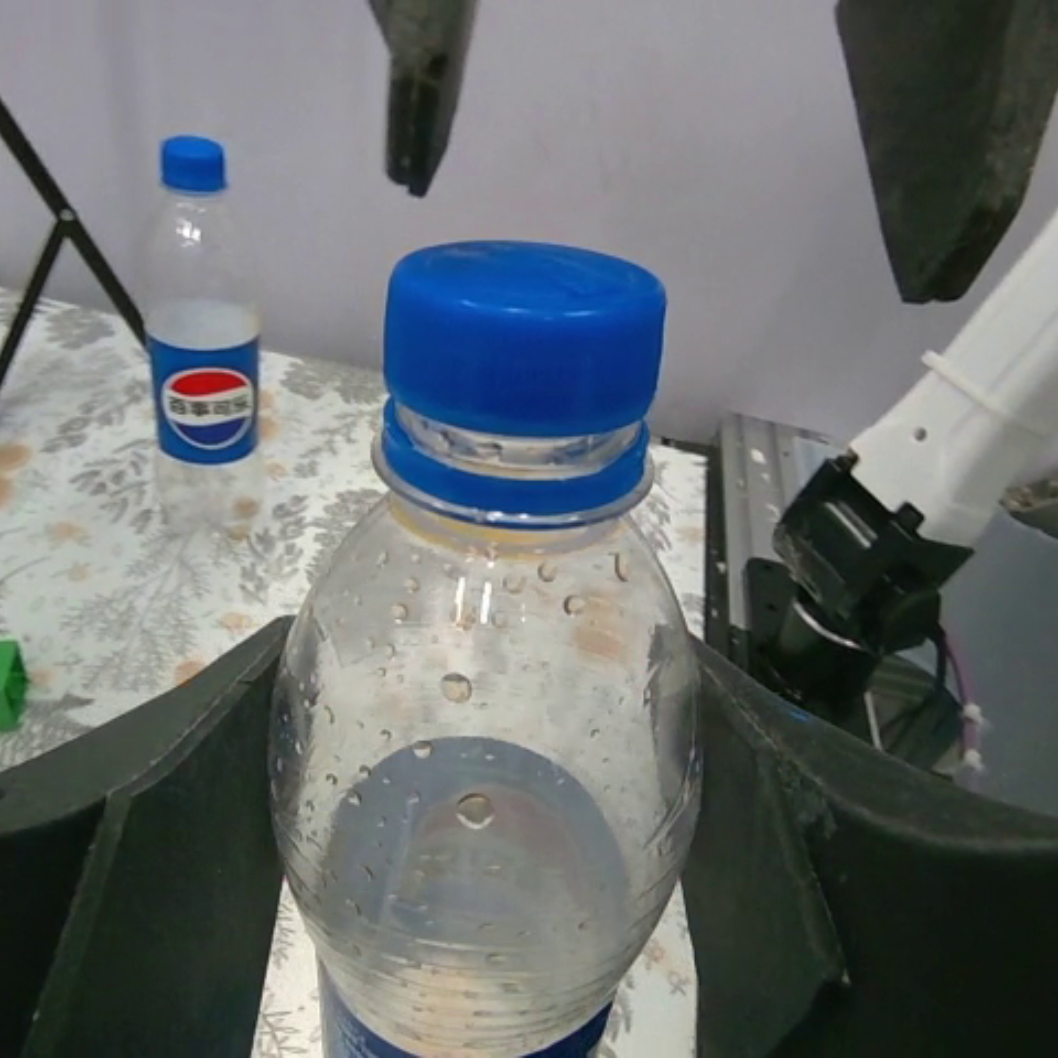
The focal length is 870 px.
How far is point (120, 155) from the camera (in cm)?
69.4
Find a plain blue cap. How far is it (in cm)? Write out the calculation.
Location: (192, 159)
Endpoints: (162, 164), (223, 164)
Span in pixels = 223 − 162 = 61 px
Real span ≈ 2.8 cm
Distance from the camera = focal length × real span ÷ span in pixels = 870 × 2.8 ÷ 61 = 39.9 cm
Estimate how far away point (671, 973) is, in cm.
38.6
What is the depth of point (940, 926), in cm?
5.5
